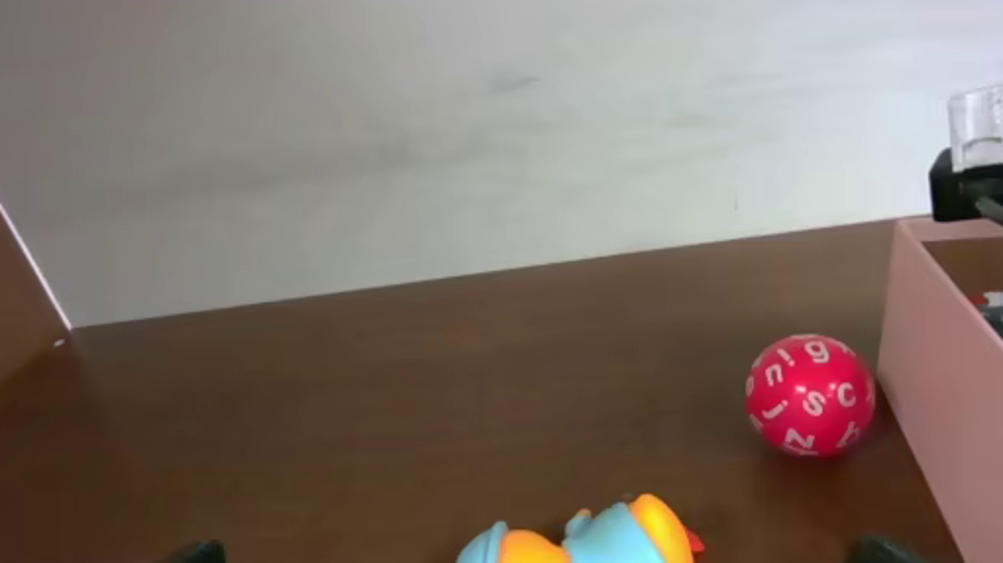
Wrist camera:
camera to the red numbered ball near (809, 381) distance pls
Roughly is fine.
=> roughly 0.32 metres
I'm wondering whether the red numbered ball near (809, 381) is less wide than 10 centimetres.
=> yes
